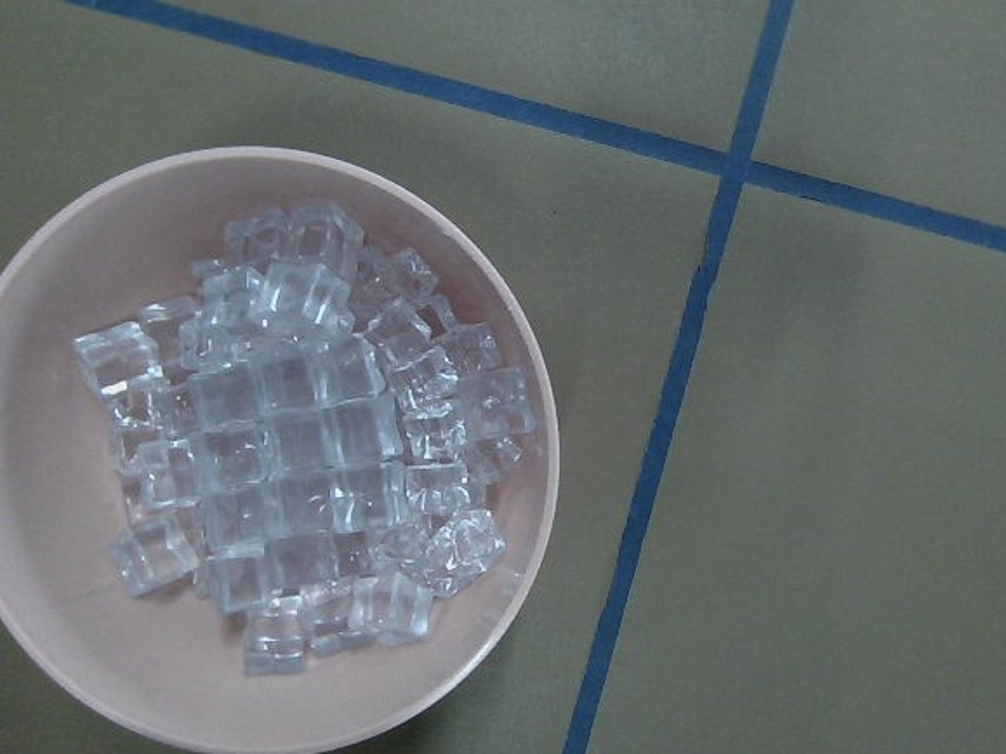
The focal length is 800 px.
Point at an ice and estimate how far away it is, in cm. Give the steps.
Position in the image: (152, 551)
Endpoints: (138, 523), (167, 582)
Size in pixels = sqrt((167 - 138)^2 + (582 - 523)^2) = 66 px
Physical size: about 2.6 cm
Depth = focal length * physical size / size in pixels = 800 * 2.6 / 66 = 31.5 cm
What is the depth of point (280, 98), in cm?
35.1
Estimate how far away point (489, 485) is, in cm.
31.1
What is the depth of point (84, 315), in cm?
29.7
